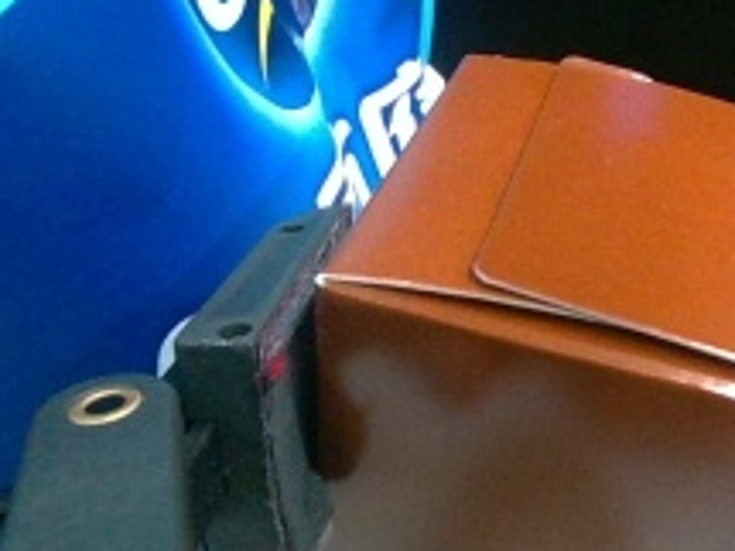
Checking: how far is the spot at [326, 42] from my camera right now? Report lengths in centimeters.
Around 13.7 cm.

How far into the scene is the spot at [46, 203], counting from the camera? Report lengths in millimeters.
78 mm.

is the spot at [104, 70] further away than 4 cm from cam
Yes.

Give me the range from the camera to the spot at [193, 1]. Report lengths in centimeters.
Close to 9.5 cm.

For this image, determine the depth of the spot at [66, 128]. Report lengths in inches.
Close to 3.1 in.

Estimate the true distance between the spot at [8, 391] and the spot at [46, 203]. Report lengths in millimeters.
Estimated: 19 mm.

